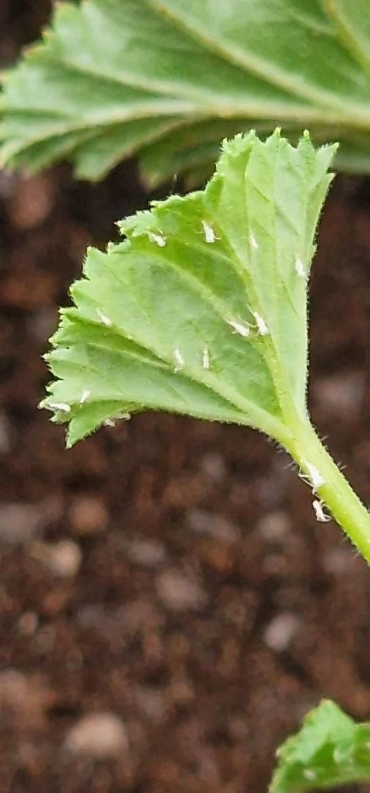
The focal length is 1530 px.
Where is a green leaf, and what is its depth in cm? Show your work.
Position in the image: (200, 299)
Edge pixels: (71, 443), (332, 147)
Apparent size = √((332 - 71)² + (443 - 147)²) = 395 px
True size ≈ 2.9 cm
Depth = focal length × true size / apparent size = 1530 × 2.9 / 395 = 11.2 cm
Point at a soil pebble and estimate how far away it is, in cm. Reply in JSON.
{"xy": [97, 737], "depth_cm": 18.3}
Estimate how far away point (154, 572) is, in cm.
19.0
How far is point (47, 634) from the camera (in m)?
0.185
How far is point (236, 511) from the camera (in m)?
0.194
